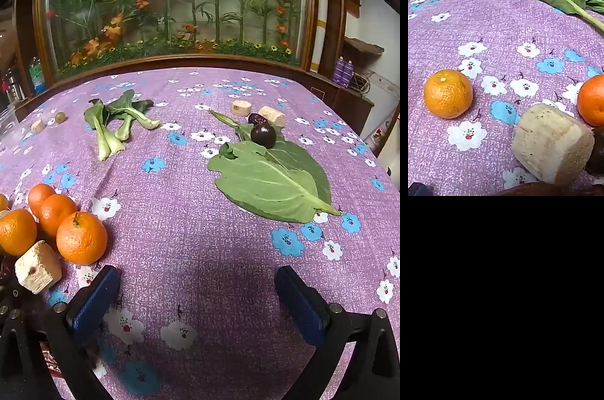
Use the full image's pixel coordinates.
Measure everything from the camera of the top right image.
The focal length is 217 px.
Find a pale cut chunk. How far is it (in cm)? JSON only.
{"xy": [553, 143], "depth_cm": 9.4}
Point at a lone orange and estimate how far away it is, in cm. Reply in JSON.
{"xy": [448, 93], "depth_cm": 12.5}
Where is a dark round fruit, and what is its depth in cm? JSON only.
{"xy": [599, 151], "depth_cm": 10.8}
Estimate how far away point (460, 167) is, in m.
0.120
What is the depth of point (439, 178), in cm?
11.5
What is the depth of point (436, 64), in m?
0.176
